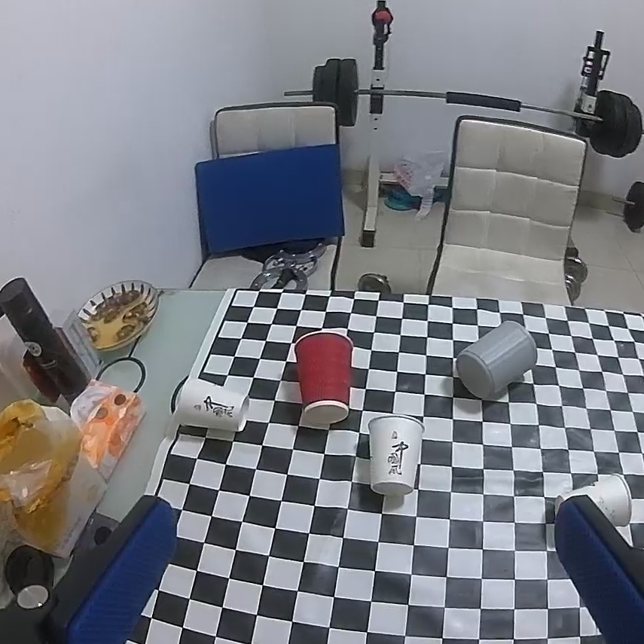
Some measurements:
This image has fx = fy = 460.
### If the grey cup at [503, 356] were picked up and set down at the red cup at [323, 352], which way would it have moved across the image: left or right?
left

### To reach the white printed cup at [395, 437], does the grey cup at [503, 356] need to go left or right, judging by the image?
left

### If the fingers spread to 1.5 in, is the red cup at [323, 352] too wide for them? Reply YES or NO.
YES

### Is the grey cup at [503, 356] narrow enough for the jaws at an opening of 6 in? Reply YES or NO.
YES

